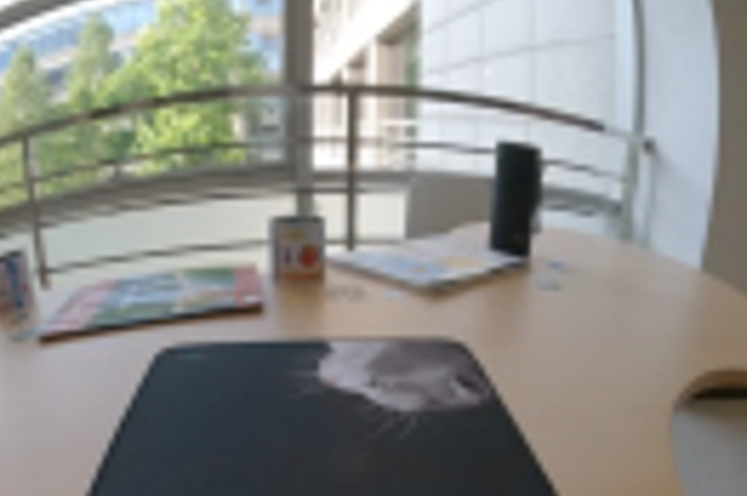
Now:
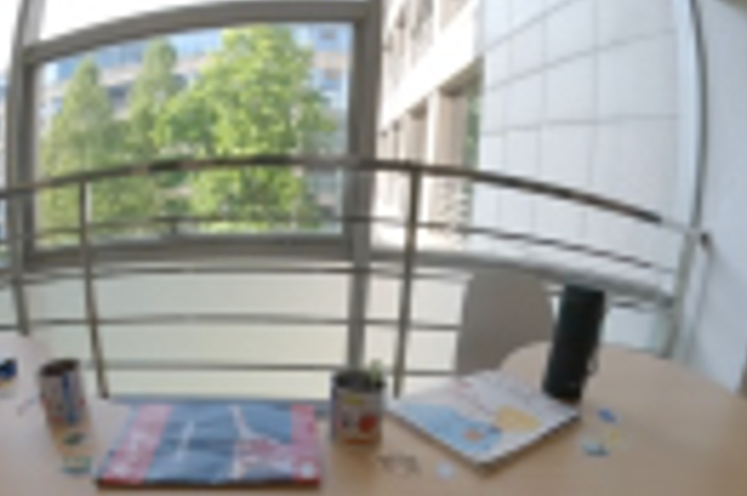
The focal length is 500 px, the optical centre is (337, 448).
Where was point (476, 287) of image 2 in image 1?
[419, 188]
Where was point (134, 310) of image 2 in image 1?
[82, 256]
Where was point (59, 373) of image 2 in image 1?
[5, 260]
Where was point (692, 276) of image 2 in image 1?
[639, 181]
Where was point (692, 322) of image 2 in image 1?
[643, 224]
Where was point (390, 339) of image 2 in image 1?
hidden
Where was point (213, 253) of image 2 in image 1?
[157, 190]
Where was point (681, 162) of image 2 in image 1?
[620, 77]
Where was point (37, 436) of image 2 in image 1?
out of view
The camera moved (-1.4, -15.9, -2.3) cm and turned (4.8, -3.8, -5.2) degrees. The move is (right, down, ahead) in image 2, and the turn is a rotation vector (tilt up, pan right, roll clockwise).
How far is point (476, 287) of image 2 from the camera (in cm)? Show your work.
In image 1: (419, 188)
Lens distortion: too large to triangulate
Depth by eye ≈ 150.1 cm
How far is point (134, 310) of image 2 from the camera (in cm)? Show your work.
In image 1: (82, 256)
Lens distortion: too large to triangulate
Depth by eye ≈ 194.4 cm
